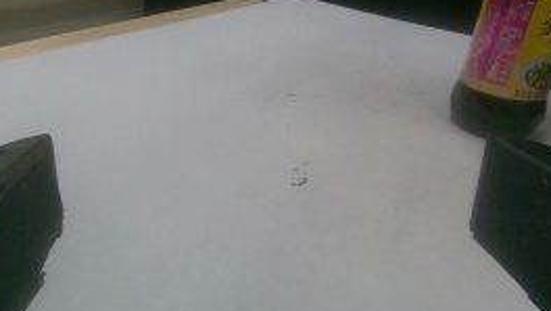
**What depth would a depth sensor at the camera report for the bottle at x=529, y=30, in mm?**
314 mm

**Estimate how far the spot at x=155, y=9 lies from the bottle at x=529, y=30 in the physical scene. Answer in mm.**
1506 mm

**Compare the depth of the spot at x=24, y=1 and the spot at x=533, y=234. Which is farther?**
The spot at x=24, y=1

